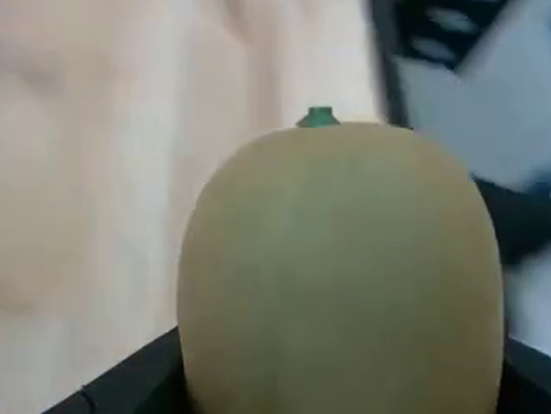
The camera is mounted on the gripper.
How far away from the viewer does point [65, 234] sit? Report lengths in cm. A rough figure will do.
29 centimeters
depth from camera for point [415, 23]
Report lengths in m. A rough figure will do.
0.66 meters
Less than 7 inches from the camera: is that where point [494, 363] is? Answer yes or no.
yes
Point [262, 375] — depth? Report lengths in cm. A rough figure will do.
8 centimeters
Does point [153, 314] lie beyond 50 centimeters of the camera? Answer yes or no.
no
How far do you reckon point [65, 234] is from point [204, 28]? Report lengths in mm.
182 millimeters
